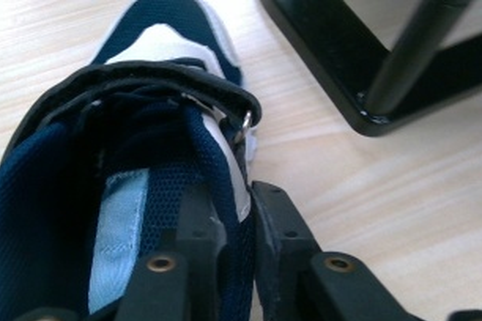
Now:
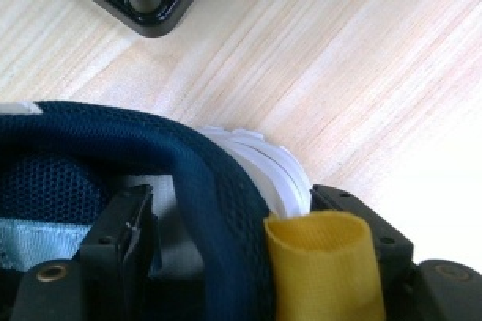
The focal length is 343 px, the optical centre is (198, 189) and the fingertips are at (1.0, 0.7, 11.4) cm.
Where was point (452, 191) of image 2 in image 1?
out of view
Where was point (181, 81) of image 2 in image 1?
[373, 176]
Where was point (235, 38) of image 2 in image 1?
[435, 166]
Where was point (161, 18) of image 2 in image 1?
[375, 120]
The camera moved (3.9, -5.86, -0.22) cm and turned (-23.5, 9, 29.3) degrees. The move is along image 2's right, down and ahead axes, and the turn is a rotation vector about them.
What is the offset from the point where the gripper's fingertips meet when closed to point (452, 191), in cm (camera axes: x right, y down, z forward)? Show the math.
Same point in image 1: out of view, so can't triangulate
Depth by eye ≈ 16.4 cm
Right of the camera ≈ 12.3 cm
Down from the camera ≈ 0.1 cm
Offset = (right, down, depth) - fingertips = (12.3, 0.1, 16.4) - (1.0, 0.7, 11.4) = (11.3, -0.6, 5.0) cm
Between the fingers? no
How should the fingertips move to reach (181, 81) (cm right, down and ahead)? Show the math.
Same point in image 1: (373, 176)
Lens distortion: small
With the camera's turn undone = (373, 176) rotated by (23.5, -9, -29.3) degrees = (264, -47)
Parallax in y = -47 - 81 = -128 px
Pixels from centre = -47 - 189 = -236 px
Depth = (focal length * move down - pixels from centre * move ahead) / parallax = (343 * (-5.86) - (-236) * (-0.22)) / (-128) = (-2009.98 - 51.92) / (-128) = -2061.9 / (-128) = 16.1 cm
Right of the camera = (x - centre x) * depth / focal length = (181 - 198) * 16.1 / 343 = -0.8 cm
Down from the camera = (y - centre y) * depth / focal length = (81 - 189) * 16.1 / 343 = -5.1 cm
Offset = (right, down, depth) - fingertips = (-0.8, -5.1, 16.1) - (1.0, 0.7, 11.4) = (-1.8, -5.8, 4.7) cm
Between the fingers? no
